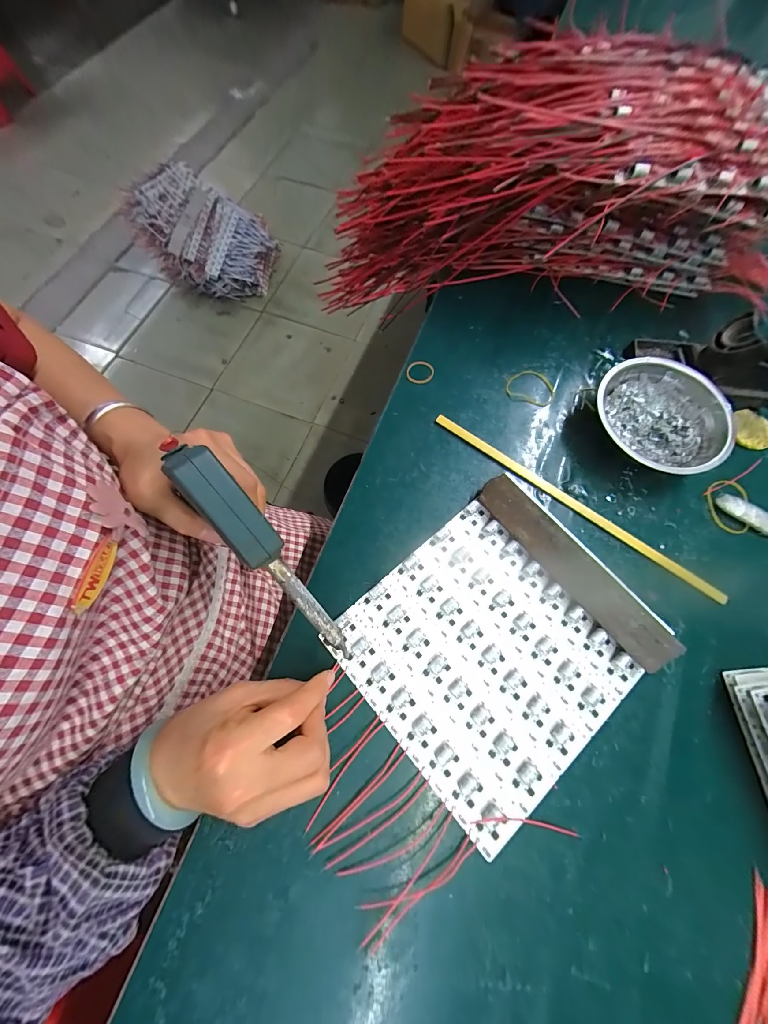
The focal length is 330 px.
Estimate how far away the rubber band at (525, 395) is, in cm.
36.5
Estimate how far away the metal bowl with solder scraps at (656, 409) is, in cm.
33.2
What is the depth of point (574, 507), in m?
0.32
